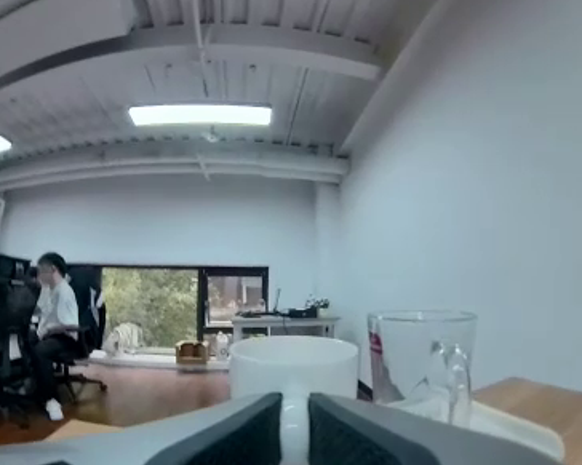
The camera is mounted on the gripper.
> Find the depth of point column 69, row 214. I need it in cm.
Approximately 306.2 centimeters
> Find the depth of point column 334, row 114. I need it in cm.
Approximately 277.7 centimeters
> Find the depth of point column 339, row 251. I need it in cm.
Approximately 295.7 centimeters
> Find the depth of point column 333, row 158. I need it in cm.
Approximately 296.3 centimeters
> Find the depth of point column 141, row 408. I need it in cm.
Approximately 146.1 centimeters
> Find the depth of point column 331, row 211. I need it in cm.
Approximately 316.0 centimeters
